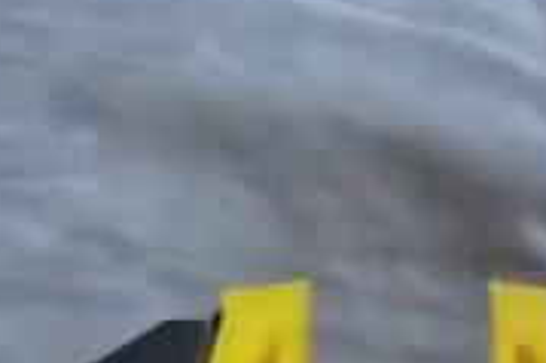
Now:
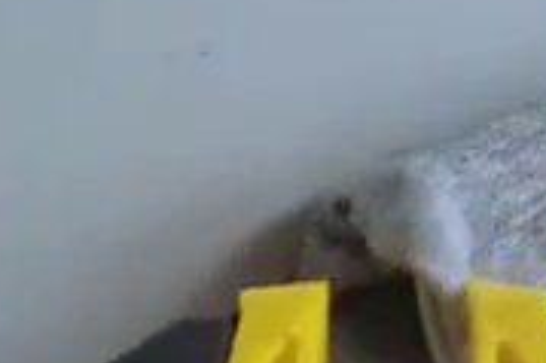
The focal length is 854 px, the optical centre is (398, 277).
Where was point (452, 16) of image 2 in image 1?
out of view
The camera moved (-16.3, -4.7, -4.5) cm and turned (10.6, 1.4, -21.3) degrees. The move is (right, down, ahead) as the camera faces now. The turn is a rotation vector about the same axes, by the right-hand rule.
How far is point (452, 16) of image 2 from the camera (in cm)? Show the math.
Same point in image 1: out of view, so can't triangulate
Estimated depth ≈ 34.3 cm
